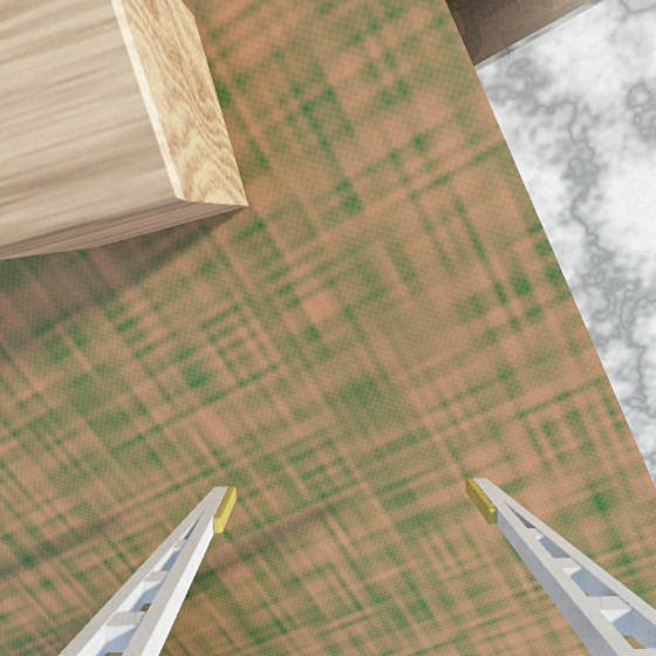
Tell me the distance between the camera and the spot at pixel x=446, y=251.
13.6 cm

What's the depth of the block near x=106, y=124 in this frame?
8.0 cm

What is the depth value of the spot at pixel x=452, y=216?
13.3 cm

